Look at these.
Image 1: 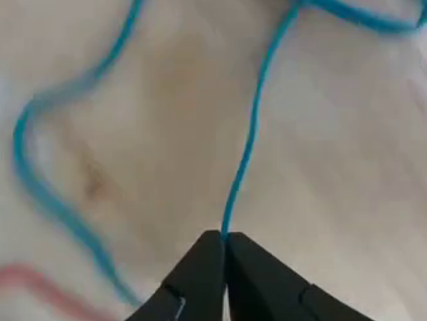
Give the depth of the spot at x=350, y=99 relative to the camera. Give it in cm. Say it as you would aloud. Eleven centimetres.
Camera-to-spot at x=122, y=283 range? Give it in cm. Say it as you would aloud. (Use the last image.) Twelve centimetres.
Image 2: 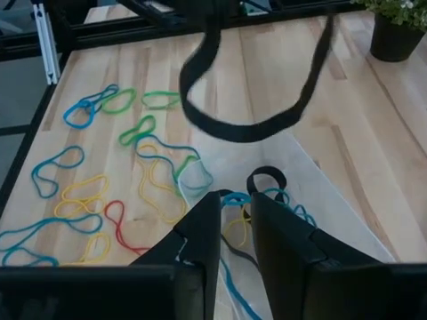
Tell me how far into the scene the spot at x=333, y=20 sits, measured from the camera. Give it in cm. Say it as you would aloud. Fifty-eight centimetres.
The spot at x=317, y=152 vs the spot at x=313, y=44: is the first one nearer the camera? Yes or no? Yes.
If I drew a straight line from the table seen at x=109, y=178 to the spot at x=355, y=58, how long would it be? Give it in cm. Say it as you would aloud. Forty-six centimetres.
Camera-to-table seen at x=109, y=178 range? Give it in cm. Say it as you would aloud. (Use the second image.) Forty-two centimetres.
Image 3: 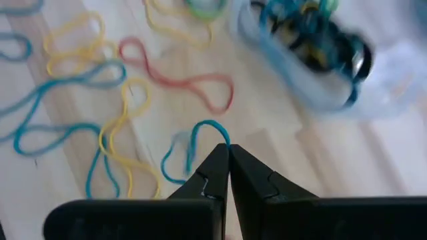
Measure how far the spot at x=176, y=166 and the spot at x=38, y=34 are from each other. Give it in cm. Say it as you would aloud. Twenty centimetres.
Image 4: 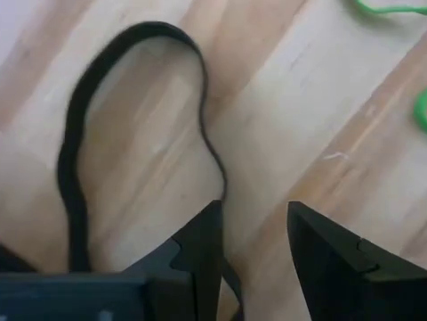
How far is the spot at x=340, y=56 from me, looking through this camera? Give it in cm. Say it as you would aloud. Eleven centimetres.
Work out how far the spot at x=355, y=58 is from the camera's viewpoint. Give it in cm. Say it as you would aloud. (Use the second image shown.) Fifty-one centimetres.
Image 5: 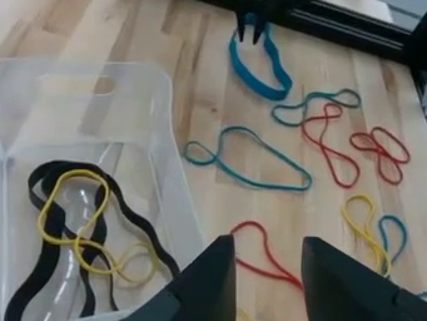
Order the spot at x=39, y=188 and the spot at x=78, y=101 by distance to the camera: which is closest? The spot at x=39, y=188.
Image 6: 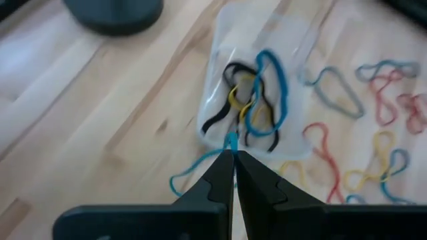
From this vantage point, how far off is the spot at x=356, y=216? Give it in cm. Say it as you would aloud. Three centimetres.
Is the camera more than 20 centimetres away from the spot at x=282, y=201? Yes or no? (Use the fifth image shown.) Yes.
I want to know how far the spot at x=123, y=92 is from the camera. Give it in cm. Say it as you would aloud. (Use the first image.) Eleven centimetres.
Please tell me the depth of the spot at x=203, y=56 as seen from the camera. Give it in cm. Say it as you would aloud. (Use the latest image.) Thirty-five centimetres.
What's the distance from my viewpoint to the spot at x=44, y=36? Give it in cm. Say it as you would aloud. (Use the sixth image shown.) Thirty-one centimetres.
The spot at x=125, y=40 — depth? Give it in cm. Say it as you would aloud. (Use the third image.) Twenty-four centimetres.
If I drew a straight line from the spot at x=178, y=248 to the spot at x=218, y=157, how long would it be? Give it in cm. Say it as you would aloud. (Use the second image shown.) Thirty-six centimetres.
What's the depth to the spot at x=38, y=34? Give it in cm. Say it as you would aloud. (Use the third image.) Twenty-three centimetres.
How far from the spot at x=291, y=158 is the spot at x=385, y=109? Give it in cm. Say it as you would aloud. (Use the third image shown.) Fifteen centimetres.
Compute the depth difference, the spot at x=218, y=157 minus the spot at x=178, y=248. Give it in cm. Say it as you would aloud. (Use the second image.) Thirty-five centimetres.
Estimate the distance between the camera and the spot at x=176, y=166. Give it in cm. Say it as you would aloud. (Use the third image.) Twenty-three centimetres.
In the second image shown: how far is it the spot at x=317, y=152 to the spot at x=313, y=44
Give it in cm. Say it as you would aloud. Twenty-six centimetres.
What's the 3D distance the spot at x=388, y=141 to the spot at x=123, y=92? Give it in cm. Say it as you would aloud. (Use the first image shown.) Seven centimetres.
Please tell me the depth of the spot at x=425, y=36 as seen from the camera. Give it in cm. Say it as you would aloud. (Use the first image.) Eleven centimetres.
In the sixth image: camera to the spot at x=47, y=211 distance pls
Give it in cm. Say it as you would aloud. Twenty-five centimetres.
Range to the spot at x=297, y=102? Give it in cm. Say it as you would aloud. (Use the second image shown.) Forty-six centimetres.
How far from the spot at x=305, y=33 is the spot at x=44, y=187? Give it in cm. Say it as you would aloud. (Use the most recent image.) Forty-seven centimetres.
